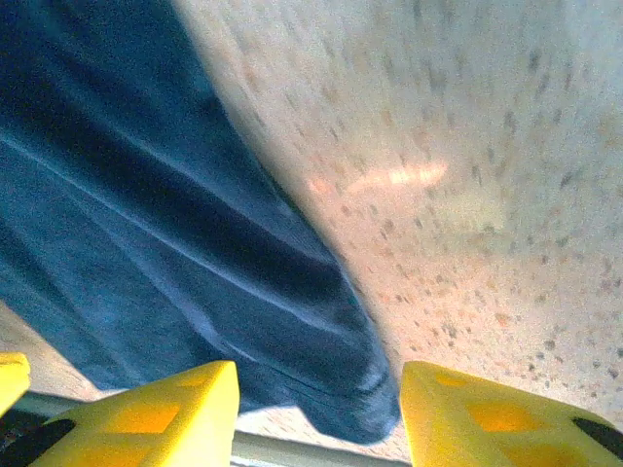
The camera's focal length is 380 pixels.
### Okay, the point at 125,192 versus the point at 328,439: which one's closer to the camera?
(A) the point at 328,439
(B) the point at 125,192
(B)

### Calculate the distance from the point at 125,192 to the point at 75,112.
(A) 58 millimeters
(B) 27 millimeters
(B)

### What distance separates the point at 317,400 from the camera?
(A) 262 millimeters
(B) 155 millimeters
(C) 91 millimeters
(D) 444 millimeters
(B)

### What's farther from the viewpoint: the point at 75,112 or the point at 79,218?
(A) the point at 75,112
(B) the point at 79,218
(B)

